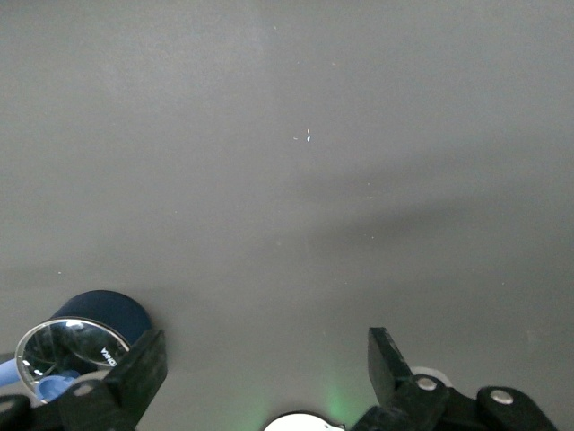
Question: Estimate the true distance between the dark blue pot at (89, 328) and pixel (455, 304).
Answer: About 577 millimetres apart.

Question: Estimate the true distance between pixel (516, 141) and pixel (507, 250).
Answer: About 175 millimetres apart.

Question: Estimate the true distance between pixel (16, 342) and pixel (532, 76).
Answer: About 911 millimetres apart.

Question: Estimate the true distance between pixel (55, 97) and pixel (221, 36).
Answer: About 243 millimetres apart.

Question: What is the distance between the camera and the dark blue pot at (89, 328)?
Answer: Close to 489 millimetres.

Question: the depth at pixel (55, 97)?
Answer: Somewhere near 469 millimetres.

